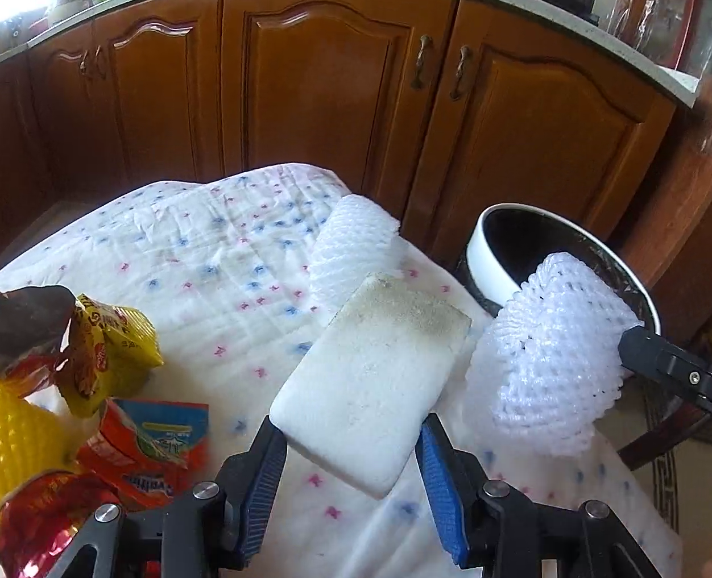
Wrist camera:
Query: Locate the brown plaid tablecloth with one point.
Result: No brown plaid tablecloth visible
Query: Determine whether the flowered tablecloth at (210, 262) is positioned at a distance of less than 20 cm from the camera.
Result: No
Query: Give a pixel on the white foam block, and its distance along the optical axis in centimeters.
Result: (375, 376), 11.7 cm
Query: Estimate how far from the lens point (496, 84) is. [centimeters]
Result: 52.5 cm
